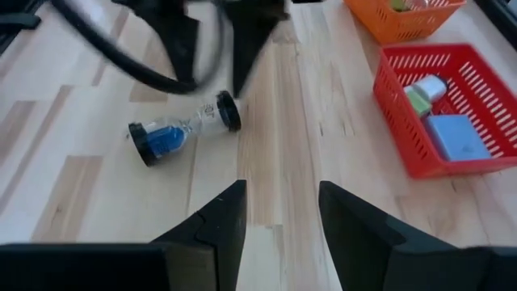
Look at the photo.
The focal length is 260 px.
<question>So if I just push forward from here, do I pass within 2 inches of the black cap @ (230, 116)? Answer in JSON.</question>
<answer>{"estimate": true}</answer>
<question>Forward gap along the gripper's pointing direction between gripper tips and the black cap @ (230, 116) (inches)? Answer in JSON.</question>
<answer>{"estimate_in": 6.3}</answer>
